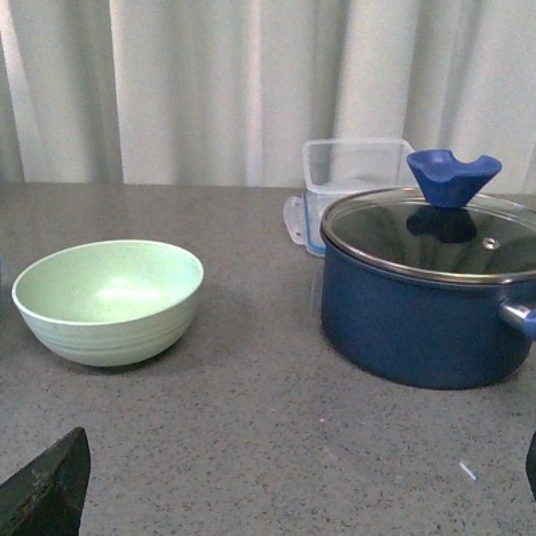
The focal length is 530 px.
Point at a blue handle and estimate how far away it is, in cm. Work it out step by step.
Pixel: (448, 182)
Endpoints: (416, 179), (491, 179)
Span in the image = 491 - 416 = 75 px
Physical span ≈ 4.7 cm
Depth = focal length × physical span / span in the image = 530 × 4.7 / 75 = 33.2 cm
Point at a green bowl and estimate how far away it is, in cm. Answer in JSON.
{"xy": [107, 302], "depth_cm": 43.8}
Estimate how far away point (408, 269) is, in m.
0.320
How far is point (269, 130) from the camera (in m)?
0.727
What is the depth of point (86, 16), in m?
0.694
